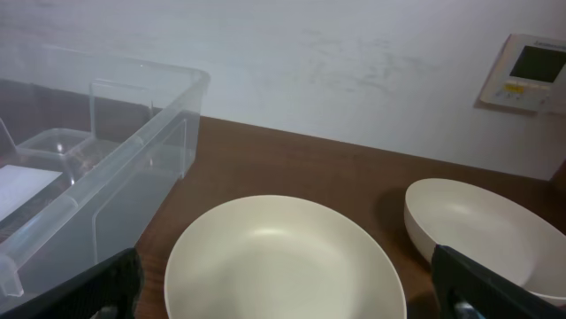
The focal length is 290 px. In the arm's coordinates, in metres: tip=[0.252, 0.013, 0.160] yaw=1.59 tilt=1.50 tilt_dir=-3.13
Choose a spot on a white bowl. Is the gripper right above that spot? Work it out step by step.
White bowl: at (274, 260)
Spot straight below the gripper: below the image
Error right in the image ≈ 0.018 m
Error up in the image ≈ 0.151 m
Image right, in the arm's axes = (cos(yaw), sin(yaw)) = (cos(1.59), sin(1.59)) = (-0.019, 1.000)
Image up, in the arm's axes = (-sin(yaw), cos(yaw)) = (-1.000, -0.019)
Move = error right × image right + error up × image up = 0.018 × (-0.019, 1.000) + 0.151 × (-1.000, -0.019) = (-0.151, 0.015) m
Goal = tip + move = (0.252, 0.013) + (-0.151, 0.015) = (0.101, 0.028) m
Distance to move = √((-0.151)² + 0.015²) = 0.152 m
Lined up (within 0.02 m)? 0.152 ≥ 0.02, so no
